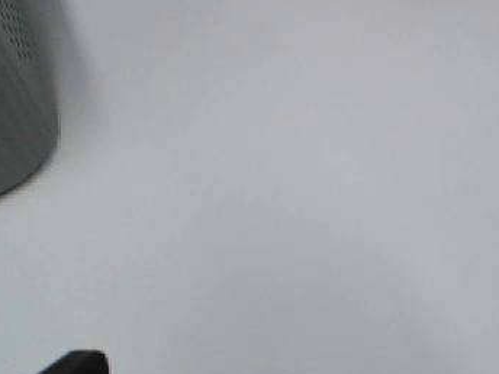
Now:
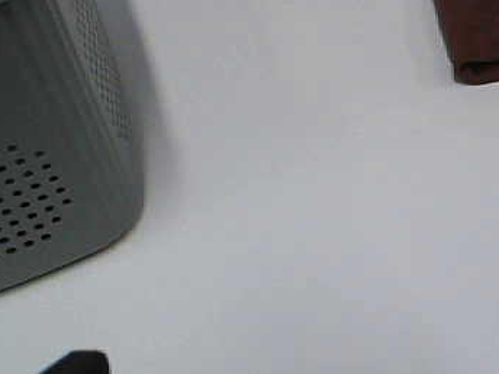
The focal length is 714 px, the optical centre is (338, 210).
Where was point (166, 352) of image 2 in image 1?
[100, 295]
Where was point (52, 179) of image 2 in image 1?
out of view
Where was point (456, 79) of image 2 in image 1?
out of view
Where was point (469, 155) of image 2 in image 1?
[411, 61]
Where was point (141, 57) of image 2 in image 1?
out of view
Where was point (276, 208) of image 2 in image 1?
[207, 128]
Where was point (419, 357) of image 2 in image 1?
[371, 282]
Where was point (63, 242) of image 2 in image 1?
out of view
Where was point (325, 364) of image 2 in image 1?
[273, 296]
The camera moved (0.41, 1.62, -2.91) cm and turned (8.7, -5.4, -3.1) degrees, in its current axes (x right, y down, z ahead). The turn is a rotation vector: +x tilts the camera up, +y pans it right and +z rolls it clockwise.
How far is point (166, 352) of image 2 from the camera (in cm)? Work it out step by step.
Match in image 1: (100, 295)
Lens distortion: small
Without the rotation = (100, 295) rotated by (-8.7, 5.4, 3.1) degrees = (160, 393)
Disparity in y = 393 - 352 = 41 px
Pixels from centre = 393 - 210 = 183 px
Depth = (focal length * move down - pixels from centre * move ahead) / disparity = (714 * 1.62 - 183 * (-2.91)) / 41 = (1156.68 - (-532.53)) / 41 = 1689.21 / 41 = 41.2 cm
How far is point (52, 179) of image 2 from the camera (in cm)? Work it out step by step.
Match in image 1: out of view, so can't triangulate
Depth ≈ 40.9 cm
